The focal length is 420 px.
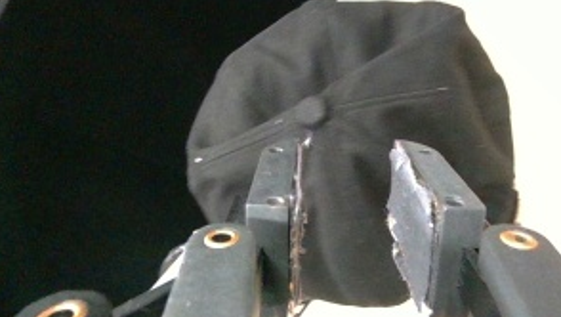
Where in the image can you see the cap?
(365, 81)

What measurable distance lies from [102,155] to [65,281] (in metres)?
0.432

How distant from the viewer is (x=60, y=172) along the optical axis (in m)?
1.186

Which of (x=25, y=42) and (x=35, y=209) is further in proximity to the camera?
(x=35, y=209)

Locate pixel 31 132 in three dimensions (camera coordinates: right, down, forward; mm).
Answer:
(-637, -67, 1107)

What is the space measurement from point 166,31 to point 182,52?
71 millimetres

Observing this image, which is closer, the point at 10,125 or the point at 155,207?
the point at 10,125

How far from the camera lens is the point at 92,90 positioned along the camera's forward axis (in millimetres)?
1136

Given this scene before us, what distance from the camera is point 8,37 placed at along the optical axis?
0.995 m

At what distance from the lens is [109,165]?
1.242m

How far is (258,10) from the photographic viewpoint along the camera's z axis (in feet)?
4.133

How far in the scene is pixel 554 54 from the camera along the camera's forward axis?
378mm

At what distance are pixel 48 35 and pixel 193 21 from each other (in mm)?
361

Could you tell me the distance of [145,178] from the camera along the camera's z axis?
1.312m

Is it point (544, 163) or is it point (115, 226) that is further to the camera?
point (115, 226)

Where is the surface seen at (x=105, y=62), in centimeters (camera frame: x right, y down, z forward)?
(-45.9, -25.5, 112.1)

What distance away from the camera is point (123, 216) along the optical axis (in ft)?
4.363

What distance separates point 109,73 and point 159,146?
0.844 feet
